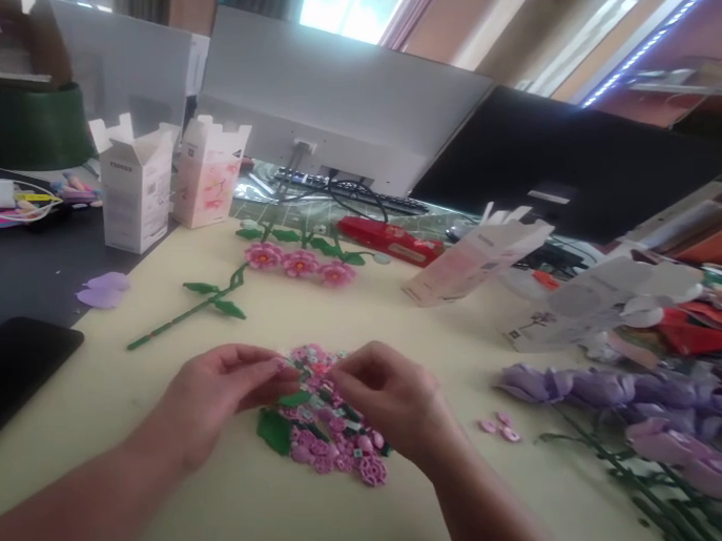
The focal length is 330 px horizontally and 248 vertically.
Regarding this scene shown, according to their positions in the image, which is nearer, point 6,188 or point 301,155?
point 6,188

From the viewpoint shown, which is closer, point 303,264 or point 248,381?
point 248,381

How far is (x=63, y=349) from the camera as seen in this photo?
0.263m

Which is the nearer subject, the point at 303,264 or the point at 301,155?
the point at 303,264

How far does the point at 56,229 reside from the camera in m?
0.394

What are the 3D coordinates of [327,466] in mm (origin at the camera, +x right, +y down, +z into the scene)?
(-33, 229, 309)

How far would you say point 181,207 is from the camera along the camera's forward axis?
483mm

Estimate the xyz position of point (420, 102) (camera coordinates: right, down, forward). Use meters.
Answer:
(0.113, -0.438, 0.675)

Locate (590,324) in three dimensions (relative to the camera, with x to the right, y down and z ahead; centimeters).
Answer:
(29.5, 9.4, 55.6)

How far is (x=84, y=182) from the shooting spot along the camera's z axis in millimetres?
434

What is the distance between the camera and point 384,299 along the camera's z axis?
56.7cm

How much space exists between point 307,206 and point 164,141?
0.446 m

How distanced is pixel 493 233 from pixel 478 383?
0.259 m

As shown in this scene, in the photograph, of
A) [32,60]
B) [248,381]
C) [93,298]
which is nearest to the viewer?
[248,381]

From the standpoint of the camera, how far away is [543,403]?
1.625ft

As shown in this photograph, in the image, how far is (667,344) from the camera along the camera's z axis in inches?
26.42

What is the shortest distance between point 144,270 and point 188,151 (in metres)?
0.238

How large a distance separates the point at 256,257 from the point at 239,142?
234 mm

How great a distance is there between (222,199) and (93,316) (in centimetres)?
32.5

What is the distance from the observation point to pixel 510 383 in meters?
0.496

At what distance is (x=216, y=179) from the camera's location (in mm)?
471

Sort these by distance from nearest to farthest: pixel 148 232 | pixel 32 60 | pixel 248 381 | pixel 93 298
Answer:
pixel 248 381 → pixel 93 298 → pixel 148 232 → pixel 32 60

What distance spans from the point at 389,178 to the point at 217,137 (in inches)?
17.95
